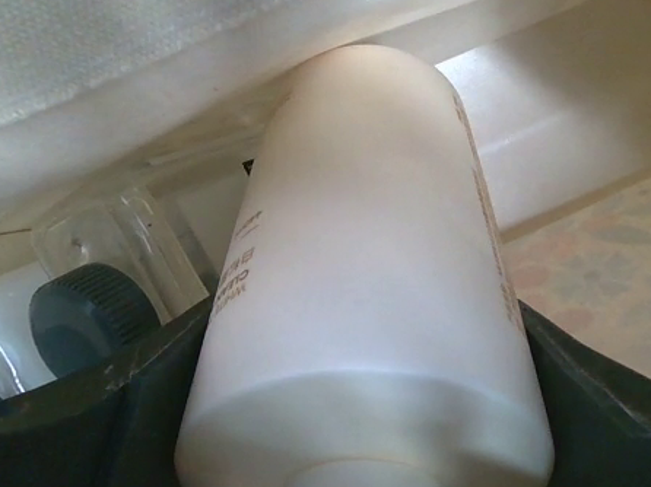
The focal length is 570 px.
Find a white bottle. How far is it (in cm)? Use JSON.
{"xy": [367, 425], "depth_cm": 8.2}
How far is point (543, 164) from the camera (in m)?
0.301
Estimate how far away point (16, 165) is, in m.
0.094
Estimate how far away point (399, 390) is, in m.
0.081
